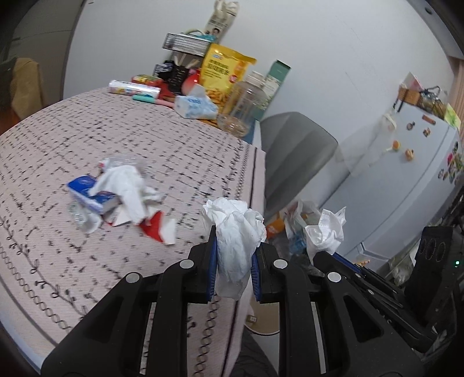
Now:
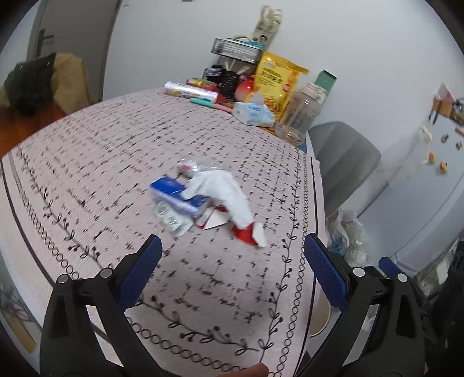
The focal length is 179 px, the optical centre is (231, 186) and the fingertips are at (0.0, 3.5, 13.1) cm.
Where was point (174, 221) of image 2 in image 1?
[80, 218]
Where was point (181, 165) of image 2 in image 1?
[99, 163]
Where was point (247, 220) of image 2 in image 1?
[139, 215]
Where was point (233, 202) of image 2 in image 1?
[129, 197]
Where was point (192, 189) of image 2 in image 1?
[96, 186]
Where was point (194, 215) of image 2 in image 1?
[100, 212]
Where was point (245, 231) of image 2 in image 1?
[153, 227]
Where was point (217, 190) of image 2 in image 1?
[117, 186]
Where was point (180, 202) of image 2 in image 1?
[88, 199]
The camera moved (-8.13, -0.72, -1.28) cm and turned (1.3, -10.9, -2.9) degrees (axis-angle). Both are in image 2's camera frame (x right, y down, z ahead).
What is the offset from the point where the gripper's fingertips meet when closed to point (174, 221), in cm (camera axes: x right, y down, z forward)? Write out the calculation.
Match in image 1: (80, 218)
Lens distortion: too large to triangulate
Depth by eye: about 19.5 cm
Right of the camera: about -6.5 cm
Down from the camera: about 4.1 cm
From the fingertips = (right, down, depth) - fingertips = (-6.5, 4.1, 19.5) - (0.0, 3.5, 13.1) = (-6.5, 0.6, 6.4) cm
Would closing now pinch that exact spot? no
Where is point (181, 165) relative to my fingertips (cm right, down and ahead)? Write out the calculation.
Match in image 1: (99, 163)
Lens distortion: too large to triangulate
Depth by eye: about 26.6 cm
Right of the camera: about -7.6 cm
Down from the camera: about -3.1 cm
From the fingertips = (right, down, depth) - fingertips = (-7.6, -3.1, 26.6) - (0.0, 3.5, 13.1) = (-7.6, -6.6, 13.5) cm
Would closing now pinch that exact spot? no
